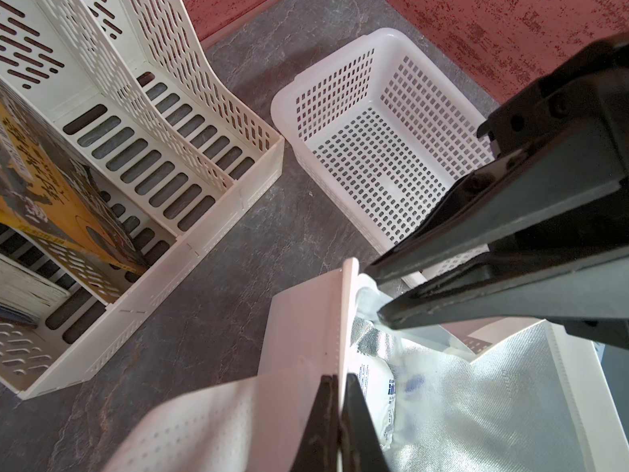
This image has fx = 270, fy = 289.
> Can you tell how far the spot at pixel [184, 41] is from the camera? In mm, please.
It's about 328 millimeters away.
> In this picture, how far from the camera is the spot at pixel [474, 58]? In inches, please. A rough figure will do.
Estimated at 23 inches.
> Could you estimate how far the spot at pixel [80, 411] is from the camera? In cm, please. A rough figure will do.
It's 31 centimeters away.
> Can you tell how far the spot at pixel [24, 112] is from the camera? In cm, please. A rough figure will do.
I'd say 28 centimeters.
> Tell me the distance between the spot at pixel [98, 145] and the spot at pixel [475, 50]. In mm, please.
About 735 millimeters.
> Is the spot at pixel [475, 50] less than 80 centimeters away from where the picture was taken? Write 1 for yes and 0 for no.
1
